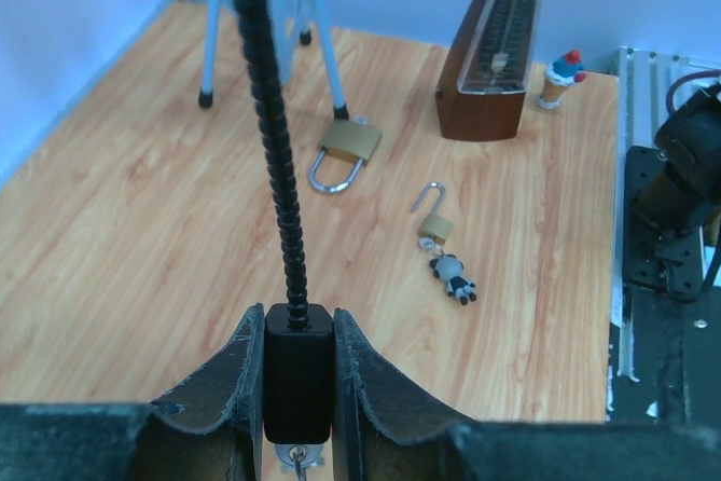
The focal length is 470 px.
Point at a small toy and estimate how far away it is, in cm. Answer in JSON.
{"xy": [445, 264], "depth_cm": 47.7}
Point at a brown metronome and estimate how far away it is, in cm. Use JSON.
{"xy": [481, 94], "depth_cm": 54.0}
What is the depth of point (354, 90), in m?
0.651
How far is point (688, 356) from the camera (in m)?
0.426
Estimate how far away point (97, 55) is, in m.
0.712
